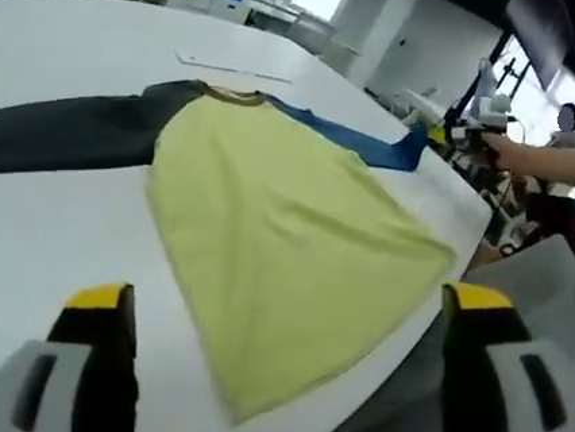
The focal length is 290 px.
I'd like the distance from the camera to the garment located at (273, 223).

27.8 centimetres

Compute the depth of the spot at (303, 197) in camera coordinates.

32.9 centimetres

Based on this photo, what's the distance between the garment located at (273, 223) and the spot at (303, 197)?

6.6 centimetres

the depth at the spot at (195, 267)?

20.9 centimetres

For my depth test, please say which of the spot at (348, 135) and the spot at (78, 110) is the farther object.

the spot at (348, 135)

Let me check the distance from the spot at (78, 110) to the spot at (348, 135).

48.3 centimetres

Determine the distance from the spot at (473, 8) to the spot at (147, 72).

555.4 centimetres

Distance from camera: which is greater, the spot at (84, 112) or the spot at (473, 8)?

the spot at (473, 8)

